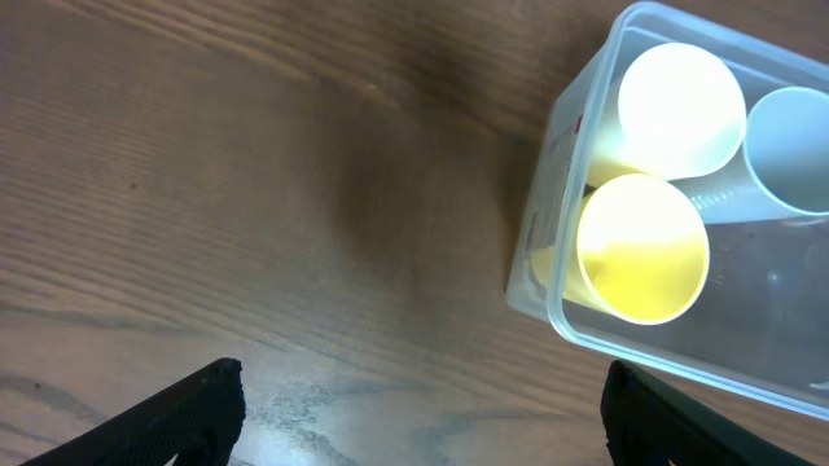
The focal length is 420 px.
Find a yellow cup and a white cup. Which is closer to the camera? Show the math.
Yellow cup: pixel (637, 272), depth ≈ 26.7 cm
White cup: pixel (671, 127), depth ≈ 22.9 cm
Compare the depths: 22.9 < 26.7
Answer: white cup
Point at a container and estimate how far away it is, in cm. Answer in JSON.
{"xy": [744, 344], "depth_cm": 31.4}
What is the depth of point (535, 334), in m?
0.294
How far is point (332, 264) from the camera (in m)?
0.281
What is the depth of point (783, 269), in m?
0.327
